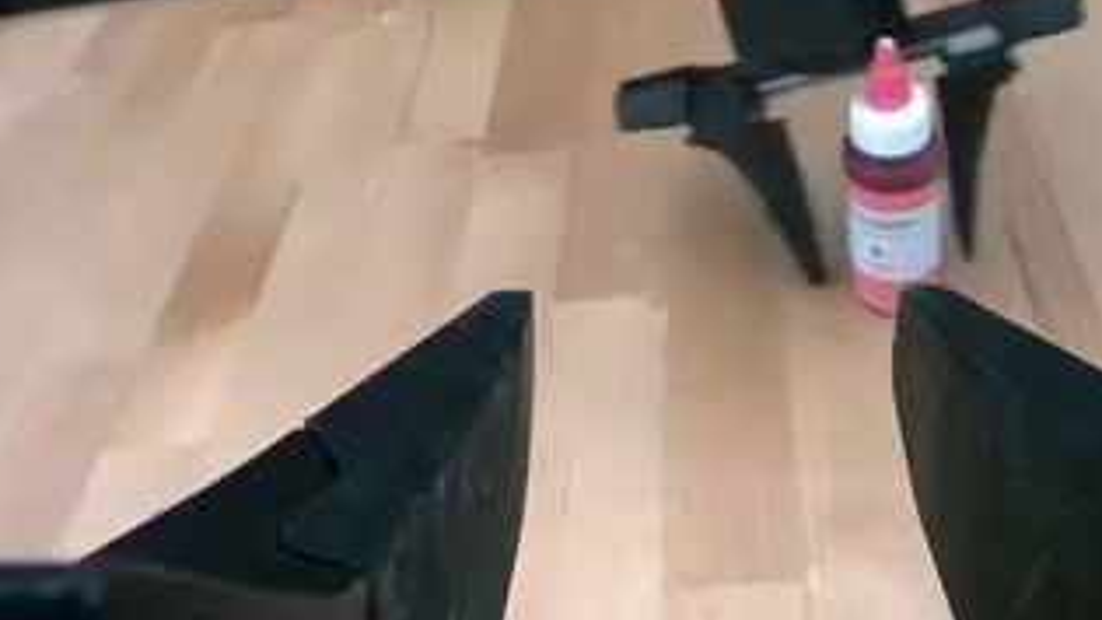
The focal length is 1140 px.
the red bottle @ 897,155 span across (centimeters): 3.3
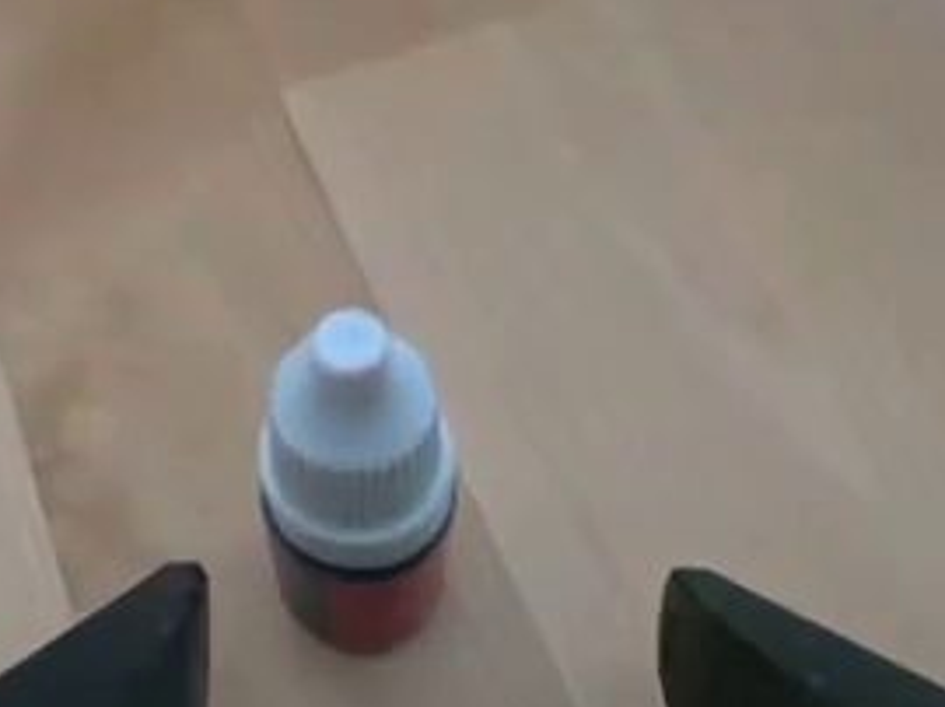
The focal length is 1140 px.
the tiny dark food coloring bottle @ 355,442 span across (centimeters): 1.8
